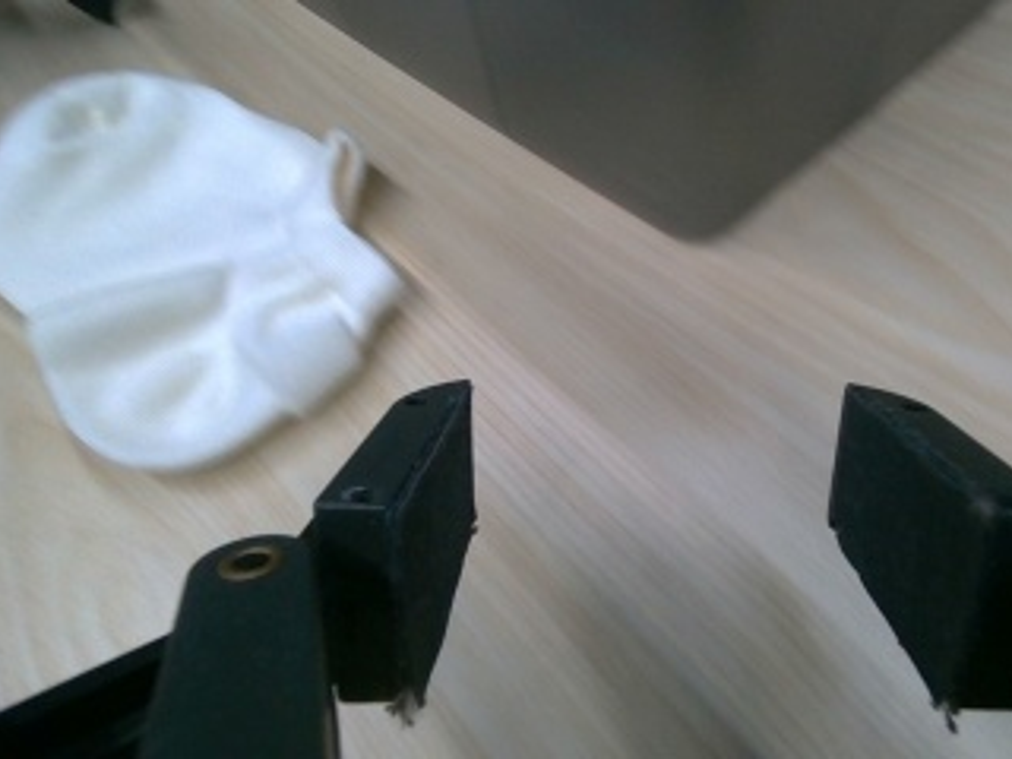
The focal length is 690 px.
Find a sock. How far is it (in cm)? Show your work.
Location: (169, 286)
Edges: (30, 342), (351, 140)
Apparent size = sqrt((351 - 30)^2 + (342 - 140)^2) = 379 px
True size: about 8.7 cm
Depth = focal length * true size / apparent size = 690 * 8.7 / 379 = 15.8 cm
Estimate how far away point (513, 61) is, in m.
0.161
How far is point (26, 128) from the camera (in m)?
0.182
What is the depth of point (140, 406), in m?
0.150
